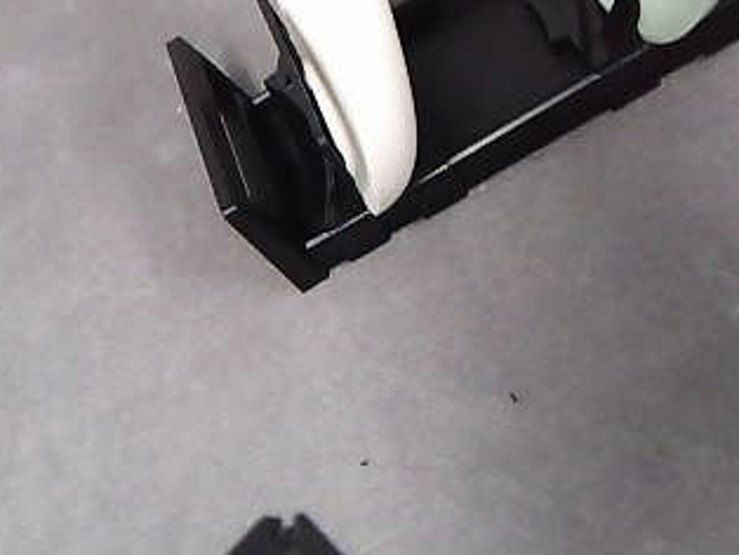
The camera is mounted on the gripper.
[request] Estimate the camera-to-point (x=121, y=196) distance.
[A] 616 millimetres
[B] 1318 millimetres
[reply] [A] 616 millimetres
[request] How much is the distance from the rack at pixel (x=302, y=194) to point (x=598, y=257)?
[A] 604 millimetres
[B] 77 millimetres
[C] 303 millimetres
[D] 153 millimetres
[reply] [D] 153 millimetres
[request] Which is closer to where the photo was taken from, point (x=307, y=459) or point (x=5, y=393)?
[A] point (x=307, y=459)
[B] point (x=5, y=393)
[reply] [A] point (x=307, y=459)
